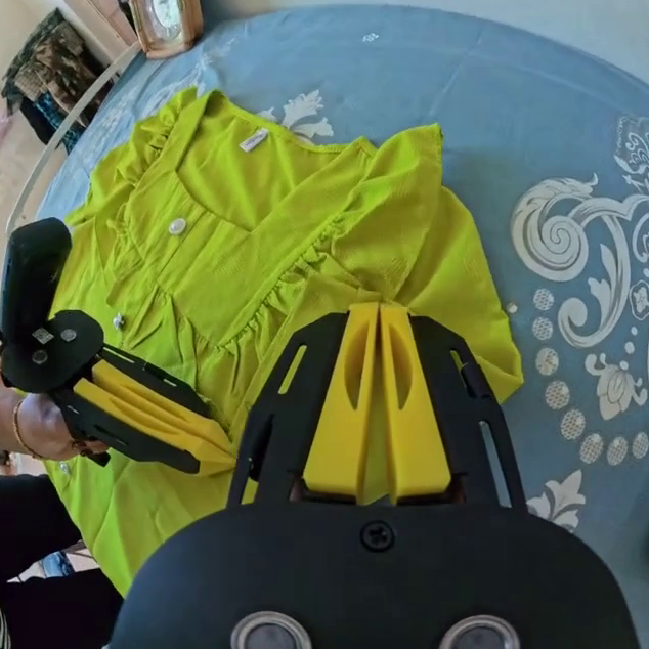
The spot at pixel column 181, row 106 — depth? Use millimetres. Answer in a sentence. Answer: Seen from the camera, the spot at pixel column 181, row 106 lies at a depth of 343 millimetres.
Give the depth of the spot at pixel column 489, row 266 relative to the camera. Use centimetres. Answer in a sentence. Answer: From where the picture was taken, the spot at pixel column 489, row 266 is about 18.1 centimetres away.
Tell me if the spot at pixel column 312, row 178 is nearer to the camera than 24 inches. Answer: yes
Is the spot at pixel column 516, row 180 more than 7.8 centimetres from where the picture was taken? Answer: yes
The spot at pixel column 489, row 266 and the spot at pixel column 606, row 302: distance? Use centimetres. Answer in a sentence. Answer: In the real scene, the spot at pixel column 489, row 266 and the spot at pixel column 606, row 302 are separated by 9.8 centimetres, point to point.
